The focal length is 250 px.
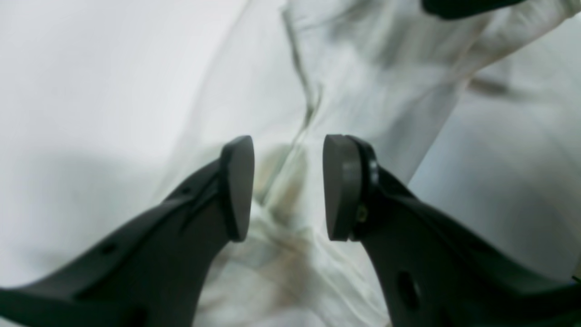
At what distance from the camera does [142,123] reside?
16.7cm

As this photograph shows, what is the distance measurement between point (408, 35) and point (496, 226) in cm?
15.1

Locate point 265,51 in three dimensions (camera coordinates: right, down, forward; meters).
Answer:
(-0.020, -0.079, 0.170)

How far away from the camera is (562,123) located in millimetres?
175

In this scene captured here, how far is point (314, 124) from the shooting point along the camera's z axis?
6.84 inches

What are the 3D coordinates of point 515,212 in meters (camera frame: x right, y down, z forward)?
(0.160, 0.034, 0.177)

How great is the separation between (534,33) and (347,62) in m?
0.136

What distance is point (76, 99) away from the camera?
0.168 m

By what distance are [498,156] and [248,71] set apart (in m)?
0.188

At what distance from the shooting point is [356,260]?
0.567ft

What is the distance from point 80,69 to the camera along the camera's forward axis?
0.168 meters

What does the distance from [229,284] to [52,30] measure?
217 millimetres

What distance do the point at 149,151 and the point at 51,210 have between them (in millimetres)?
82

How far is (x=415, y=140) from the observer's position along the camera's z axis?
0.587ft

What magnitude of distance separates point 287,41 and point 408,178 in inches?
5.13

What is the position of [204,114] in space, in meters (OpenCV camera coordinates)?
(-0.062, -0.035, 0.168)

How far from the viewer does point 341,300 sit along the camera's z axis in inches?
6.76

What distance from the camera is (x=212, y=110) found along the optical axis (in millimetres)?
168
